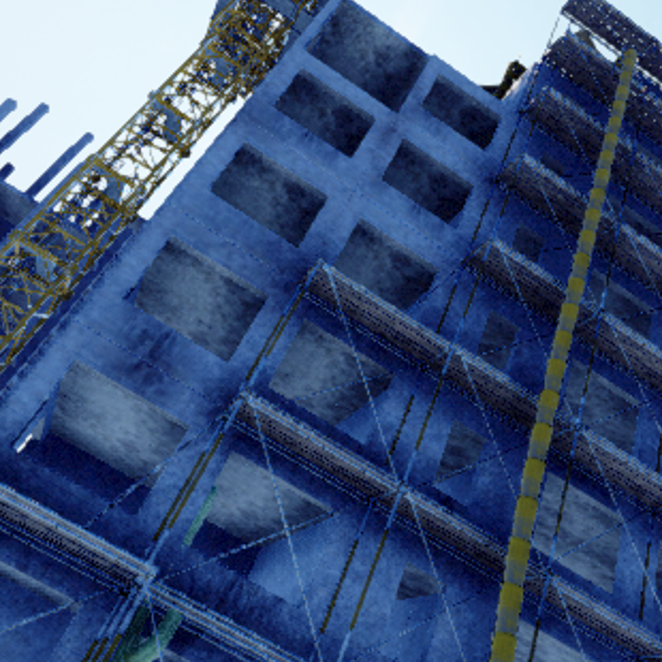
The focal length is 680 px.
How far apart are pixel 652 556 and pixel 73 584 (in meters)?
15.1

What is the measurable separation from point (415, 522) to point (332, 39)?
18.2m

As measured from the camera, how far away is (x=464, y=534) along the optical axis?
628 inches

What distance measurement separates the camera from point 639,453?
20659 millimetres

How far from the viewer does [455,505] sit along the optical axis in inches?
690

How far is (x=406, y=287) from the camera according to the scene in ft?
73.8

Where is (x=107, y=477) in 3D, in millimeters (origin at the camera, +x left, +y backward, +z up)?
(6975, -22329, -4509)

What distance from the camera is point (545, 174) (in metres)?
21.5

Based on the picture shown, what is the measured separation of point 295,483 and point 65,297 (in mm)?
17790

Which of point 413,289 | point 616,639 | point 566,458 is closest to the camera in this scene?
point 616,639

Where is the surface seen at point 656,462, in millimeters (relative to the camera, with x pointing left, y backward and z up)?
(-9987, -20795, -3937)

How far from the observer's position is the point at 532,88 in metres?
26.1

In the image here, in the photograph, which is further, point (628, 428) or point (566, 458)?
point (628, 428)

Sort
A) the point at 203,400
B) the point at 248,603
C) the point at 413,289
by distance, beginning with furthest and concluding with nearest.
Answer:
the point at 413,289 → the point at 203,400 → the point at 248,603

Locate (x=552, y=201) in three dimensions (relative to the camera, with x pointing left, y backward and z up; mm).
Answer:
(-7513, -22510, 4428)

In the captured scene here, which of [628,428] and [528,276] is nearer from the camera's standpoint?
[528,276]

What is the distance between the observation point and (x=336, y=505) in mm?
16302

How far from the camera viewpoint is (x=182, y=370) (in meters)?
16.1

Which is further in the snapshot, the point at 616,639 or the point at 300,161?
the point at 300,161

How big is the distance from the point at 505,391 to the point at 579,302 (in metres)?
4.05

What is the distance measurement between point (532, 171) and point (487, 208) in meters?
1.86

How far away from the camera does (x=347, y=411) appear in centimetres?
2210

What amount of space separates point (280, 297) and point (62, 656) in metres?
9.00
